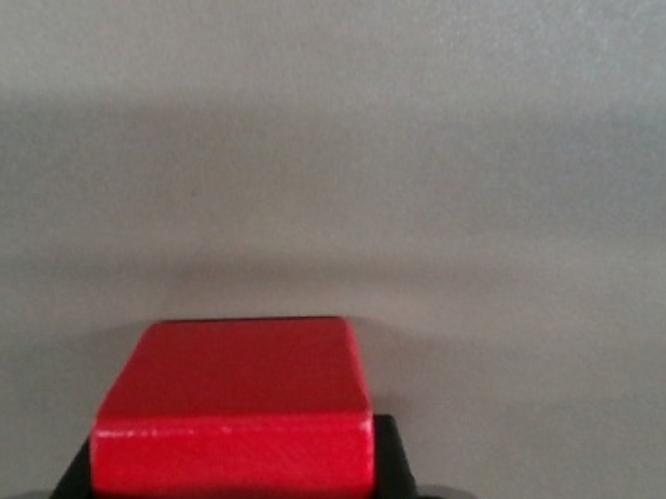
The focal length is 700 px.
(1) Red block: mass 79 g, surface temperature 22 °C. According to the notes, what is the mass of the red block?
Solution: 79 g
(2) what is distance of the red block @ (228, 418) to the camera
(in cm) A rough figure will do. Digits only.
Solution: 13
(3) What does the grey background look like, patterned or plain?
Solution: Plain, with soft shadowy bands
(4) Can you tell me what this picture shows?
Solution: A glossy red block with black parts beside it sits at the bottom of the view, against a plain greyish surface.
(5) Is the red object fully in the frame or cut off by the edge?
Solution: Cut off at the bottom edge
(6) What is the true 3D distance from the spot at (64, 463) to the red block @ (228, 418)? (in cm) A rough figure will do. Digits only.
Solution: 7
